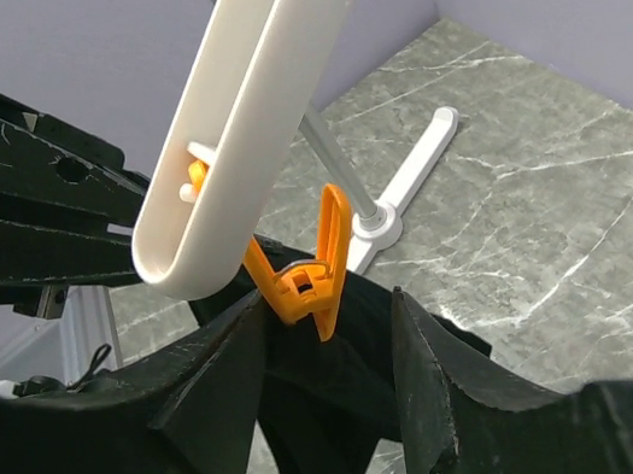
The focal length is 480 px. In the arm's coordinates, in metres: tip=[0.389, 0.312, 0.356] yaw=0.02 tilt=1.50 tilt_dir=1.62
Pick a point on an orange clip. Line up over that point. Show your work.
Orange clip: pixel (308, 287)
Spot straight below the gripper: (328, 301)
Error right in the image ~ -0.006 m
Error up in the image ~ 0.005 m
Image right, in the arm's axes = (cos(yaw), sin(yaw)) = (cos(0.02), sin(0.02)) = (1.000, 0.020)
Image up, in the arm's axes = (-sin(yaw), cos(yaw)) = (-0.020, 1.000)
Move = error right * image right + error up * image up = -0.006 * (1.000, 0.020) + 0.005 * (-0.020, 1.000) = (-0.006, 0.005) m
Goal = tip + move = (0.389, 0.312) + (-0.006, 0.005) = (0.383, 0.317) m
Distance to move = sqrt((-0.006)**2 + 0.005**2) = 0.008 m
Lined up before the move (within 0.02 m)? 0.008 < 0.02, so yes
